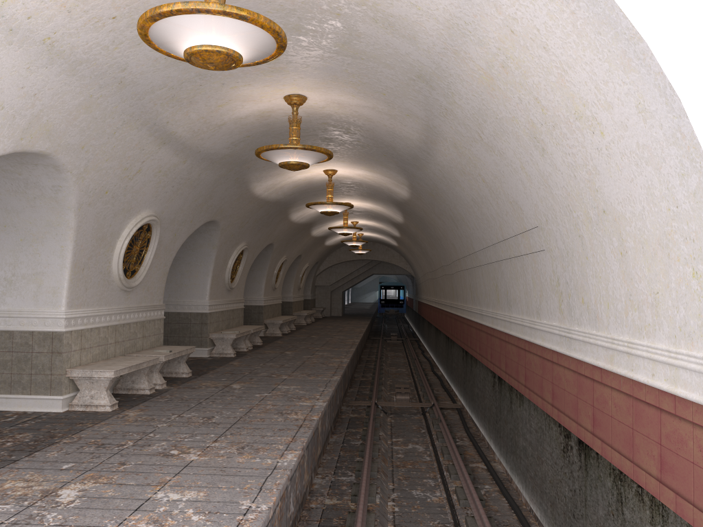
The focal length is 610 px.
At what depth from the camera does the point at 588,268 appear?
481 centimetres

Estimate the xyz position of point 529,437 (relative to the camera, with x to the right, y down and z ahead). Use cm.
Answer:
(217, 212, 742)

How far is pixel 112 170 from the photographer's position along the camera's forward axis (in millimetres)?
7389

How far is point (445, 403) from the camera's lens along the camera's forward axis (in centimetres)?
1328

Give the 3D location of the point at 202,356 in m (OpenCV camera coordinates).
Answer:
(-3.28, 2.04, 13.37)

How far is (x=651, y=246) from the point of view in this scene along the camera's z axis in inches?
143

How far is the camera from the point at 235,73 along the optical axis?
6862 millimetres

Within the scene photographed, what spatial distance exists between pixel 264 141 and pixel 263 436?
5075mm

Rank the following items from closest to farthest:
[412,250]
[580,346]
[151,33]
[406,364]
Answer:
[151,33] → [580,346] → [406,364] → [412,250]

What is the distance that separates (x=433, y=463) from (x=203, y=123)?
606 cm

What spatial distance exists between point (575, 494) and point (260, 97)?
575 cm

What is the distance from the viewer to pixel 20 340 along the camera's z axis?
7.45 metres

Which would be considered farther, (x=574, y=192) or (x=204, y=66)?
(x=574, y=192)

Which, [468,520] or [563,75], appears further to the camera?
[468,520]

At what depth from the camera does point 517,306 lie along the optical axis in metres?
7.62

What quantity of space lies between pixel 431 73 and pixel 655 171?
2792mm

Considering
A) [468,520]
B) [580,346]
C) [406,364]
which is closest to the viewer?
[580,346]

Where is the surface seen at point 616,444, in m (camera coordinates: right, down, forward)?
(1.90, 1.30, 4.36)

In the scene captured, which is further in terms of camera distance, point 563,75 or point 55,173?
point 55,173

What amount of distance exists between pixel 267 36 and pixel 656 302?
3.01 meters

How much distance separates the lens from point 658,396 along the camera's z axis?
3.71 metres

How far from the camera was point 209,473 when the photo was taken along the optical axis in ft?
16.5

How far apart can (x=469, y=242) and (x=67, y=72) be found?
6.90 m
